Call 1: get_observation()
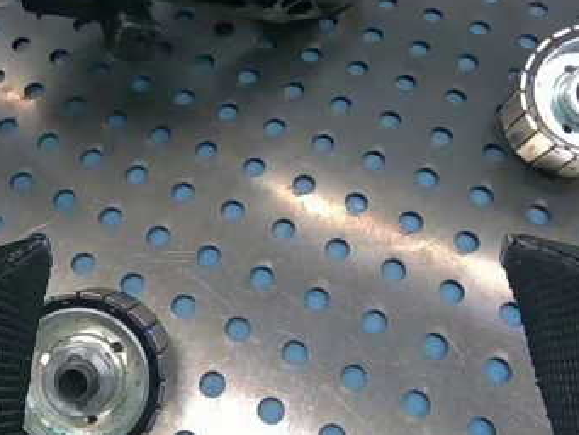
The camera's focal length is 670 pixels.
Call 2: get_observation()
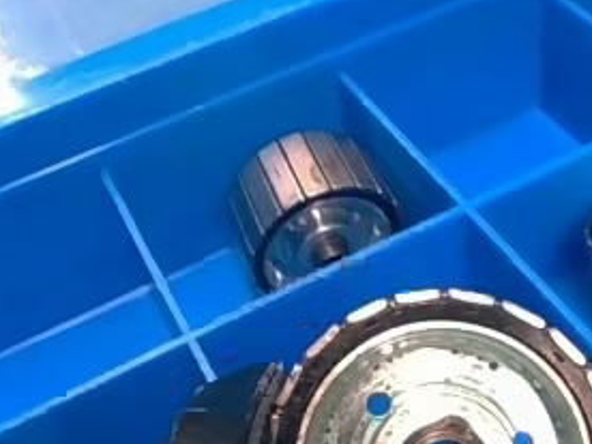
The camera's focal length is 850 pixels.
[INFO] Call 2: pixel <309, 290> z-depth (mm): 143
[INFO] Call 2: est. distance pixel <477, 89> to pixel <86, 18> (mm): 168
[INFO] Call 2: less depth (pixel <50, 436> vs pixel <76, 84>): pixel <50, 436>
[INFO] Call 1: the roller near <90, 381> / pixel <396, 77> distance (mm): 132
